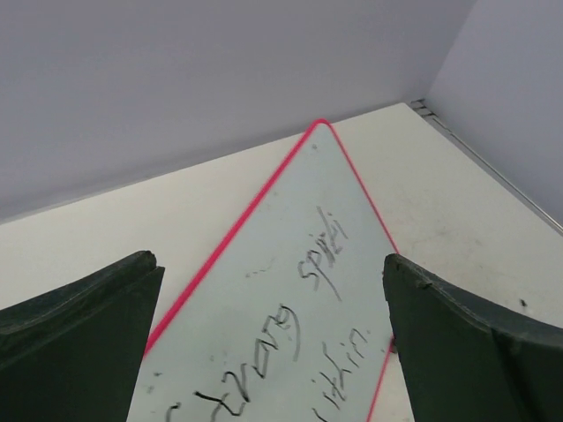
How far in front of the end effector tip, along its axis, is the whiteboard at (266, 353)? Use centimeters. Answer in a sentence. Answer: Measured along the approach axis, the fingertips are short of the whiteboard at (266, 353) by 4.1 cm.
